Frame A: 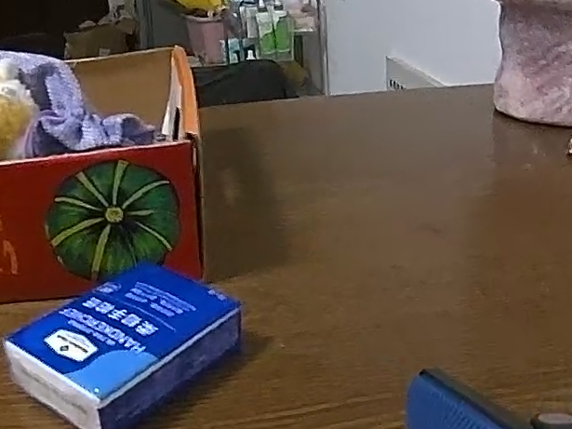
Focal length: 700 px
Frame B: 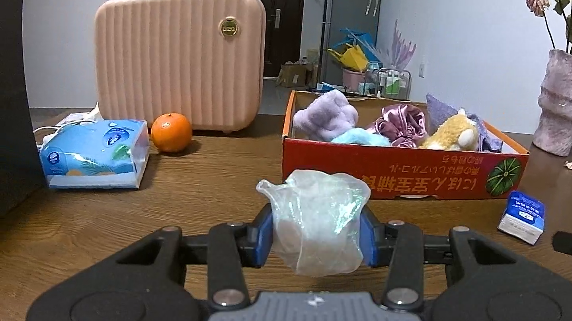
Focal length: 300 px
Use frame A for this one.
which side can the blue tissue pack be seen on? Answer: Left.
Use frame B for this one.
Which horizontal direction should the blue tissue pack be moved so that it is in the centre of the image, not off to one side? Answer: Right.
